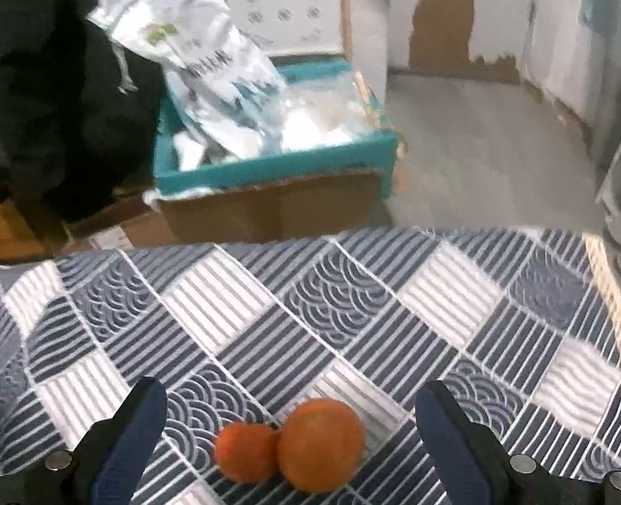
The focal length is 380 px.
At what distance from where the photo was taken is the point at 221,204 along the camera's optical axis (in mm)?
538

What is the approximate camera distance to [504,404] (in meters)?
0.260

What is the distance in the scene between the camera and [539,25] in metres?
1.252

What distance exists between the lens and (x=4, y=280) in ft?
1.093

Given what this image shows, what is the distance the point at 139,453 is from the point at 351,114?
520 millimetres

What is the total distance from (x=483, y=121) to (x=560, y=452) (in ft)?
4.282

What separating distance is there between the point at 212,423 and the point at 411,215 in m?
0.782

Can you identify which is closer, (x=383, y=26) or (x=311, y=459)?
(x=311, y=459)

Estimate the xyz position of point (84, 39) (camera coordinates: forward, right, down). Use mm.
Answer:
(462, -353, -352)

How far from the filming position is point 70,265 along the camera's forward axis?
341 millimetres

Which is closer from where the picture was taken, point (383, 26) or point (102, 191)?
point (102, 191)

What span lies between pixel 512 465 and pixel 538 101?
1829mm

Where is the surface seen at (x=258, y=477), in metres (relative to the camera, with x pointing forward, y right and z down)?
(0.215, -0.033, 0.145)

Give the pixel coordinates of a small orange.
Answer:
(246, 452)

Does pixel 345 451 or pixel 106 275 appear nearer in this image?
pixel 345 451

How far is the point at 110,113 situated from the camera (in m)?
0.569

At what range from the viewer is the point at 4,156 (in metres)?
0.516

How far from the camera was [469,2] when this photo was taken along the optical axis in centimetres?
125.4
